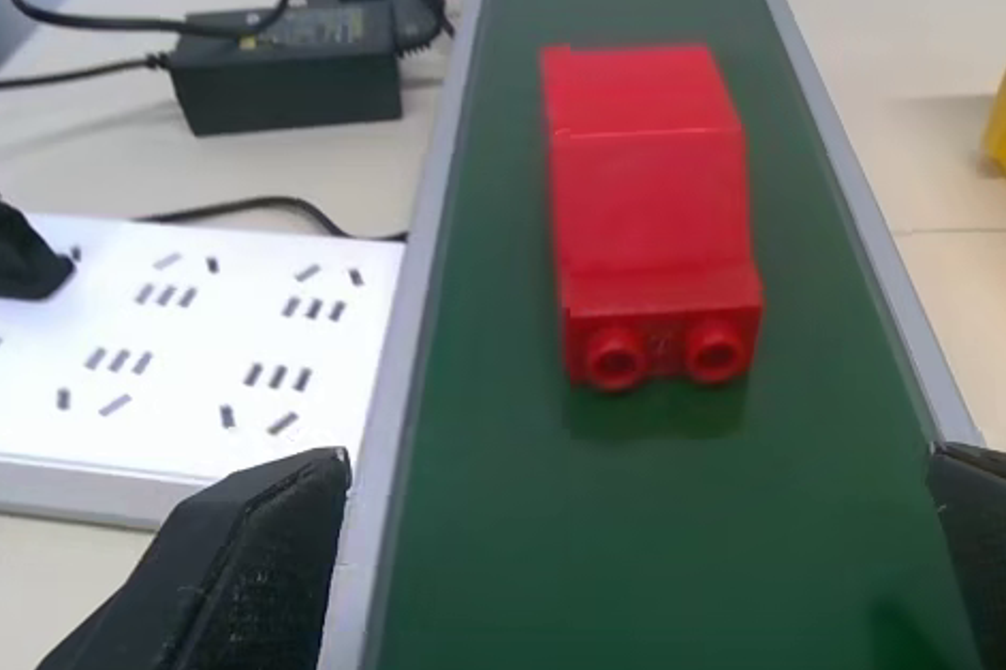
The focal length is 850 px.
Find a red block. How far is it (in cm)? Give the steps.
Position in the image: (639, 201)
Edges: (553, 222), (749, 206)
Size in pixels = sqrt((749 - 553)^2 + (222 - 206)^2) = 197 px
Physical size ≈ 3.1 cm
Distance from the camera = focal length * physical size / size in pixels = 850 * 3.1 / 197 = 13.4 cm
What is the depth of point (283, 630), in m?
0.080
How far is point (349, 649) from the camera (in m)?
0.099
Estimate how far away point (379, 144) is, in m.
0.338
